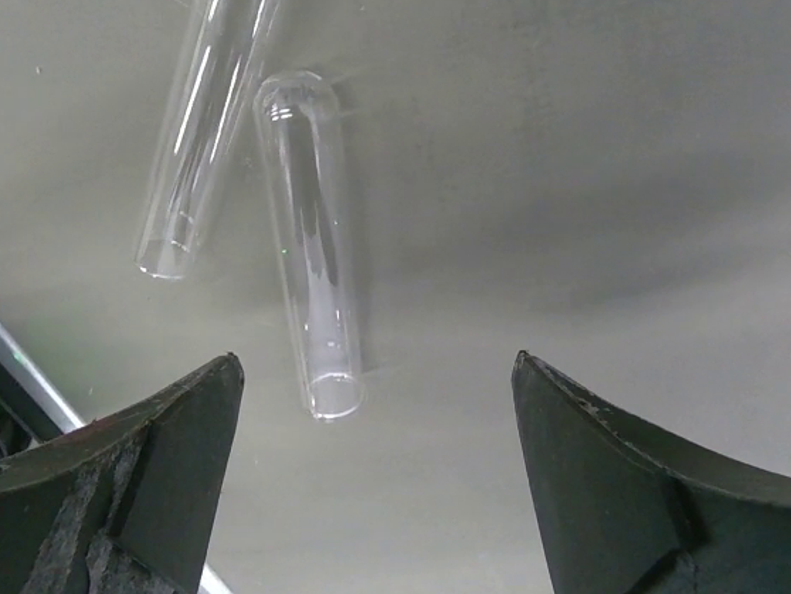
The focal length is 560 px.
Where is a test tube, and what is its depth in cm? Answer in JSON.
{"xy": [296, 107], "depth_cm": 13.7}
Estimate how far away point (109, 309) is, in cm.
17.6
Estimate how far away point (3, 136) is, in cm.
14.5
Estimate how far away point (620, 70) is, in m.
0.128
